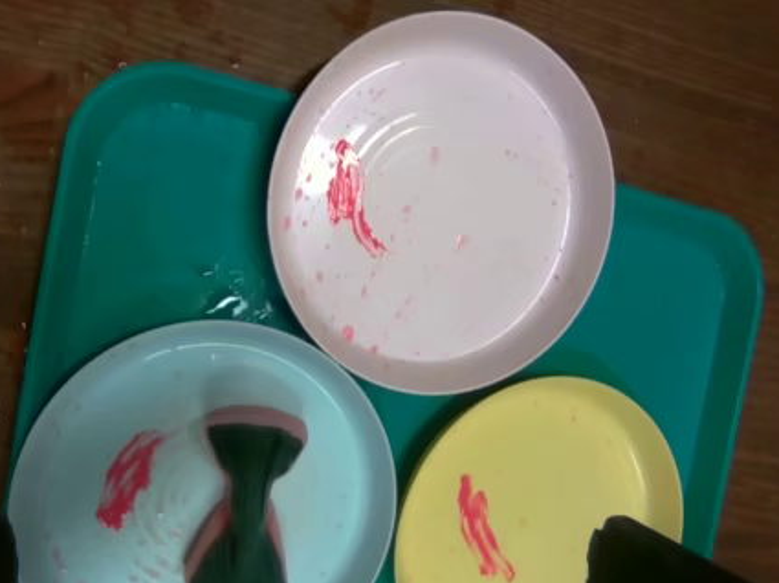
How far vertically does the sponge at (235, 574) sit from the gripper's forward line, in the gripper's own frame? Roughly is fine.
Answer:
Down by 15 cm.
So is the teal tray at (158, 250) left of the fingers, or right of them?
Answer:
Left.
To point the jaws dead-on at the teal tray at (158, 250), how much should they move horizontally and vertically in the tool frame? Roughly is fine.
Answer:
Left by 7 cm, then down by 2 cm.
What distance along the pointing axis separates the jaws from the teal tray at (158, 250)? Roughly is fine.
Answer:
21 cm.
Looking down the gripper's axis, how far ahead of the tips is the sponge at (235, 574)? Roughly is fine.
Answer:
13 cm.
